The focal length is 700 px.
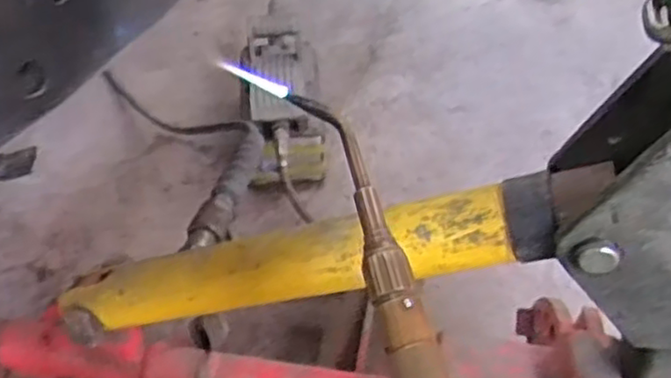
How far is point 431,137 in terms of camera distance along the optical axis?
129.7 centimetres

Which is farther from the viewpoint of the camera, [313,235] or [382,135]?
[382,135]

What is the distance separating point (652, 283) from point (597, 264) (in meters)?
0.044

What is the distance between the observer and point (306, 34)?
1.469 metres

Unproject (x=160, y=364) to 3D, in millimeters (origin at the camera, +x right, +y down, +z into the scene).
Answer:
(-170, 170, 679)

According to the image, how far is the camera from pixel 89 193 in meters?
1.187

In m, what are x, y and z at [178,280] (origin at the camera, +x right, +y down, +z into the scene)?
(-0.132, 0.077, 0.588)

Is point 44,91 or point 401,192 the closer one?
point 44,91

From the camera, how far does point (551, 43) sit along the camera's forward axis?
4.748ft

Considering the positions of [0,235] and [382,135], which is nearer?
[0,235]

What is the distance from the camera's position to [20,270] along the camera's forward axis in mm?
1077

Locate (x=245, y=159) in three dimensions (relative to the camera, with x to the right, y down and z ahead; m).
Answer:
(-0.095, -0.031, 0.742)

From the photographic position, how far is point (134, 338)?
2.205 feet

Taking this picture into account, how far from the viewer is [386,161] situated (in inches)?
52.69

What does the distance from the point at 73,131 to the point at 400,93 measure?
24.09 inches

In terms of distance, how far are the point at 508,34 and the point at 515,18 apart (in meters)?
0.052

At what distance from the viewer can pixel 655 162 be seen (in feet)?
1.239

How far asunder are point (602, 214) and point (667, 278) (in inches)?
2.82

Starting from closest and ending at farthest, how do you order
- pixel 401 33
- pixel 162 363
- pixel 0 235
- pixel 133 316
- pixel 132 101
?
pixel 133 316 → pixel 162 363 → pixel 0 235 → pixel 132 101 → pixel 401 33

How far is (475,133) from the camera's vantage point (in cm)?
126.4

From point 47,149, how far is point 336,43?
60.0 centimetres

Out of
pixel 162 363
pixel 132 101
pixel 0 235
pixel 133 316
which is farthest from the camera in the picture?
pixel 132 101

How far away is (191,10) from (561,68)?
792mm
